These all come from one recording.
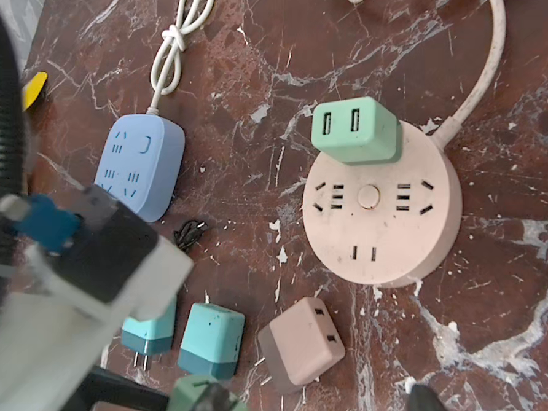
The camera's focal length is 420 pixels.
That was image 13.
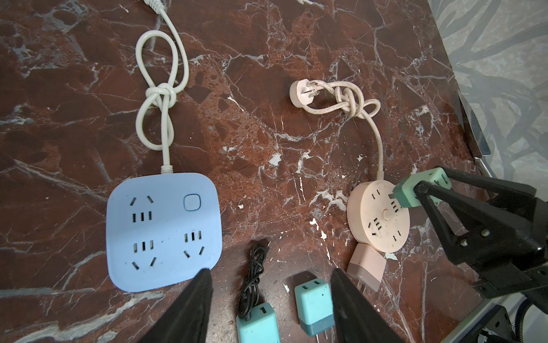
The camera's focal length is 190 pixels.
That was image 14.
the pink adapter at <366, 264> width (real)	5 centimeters
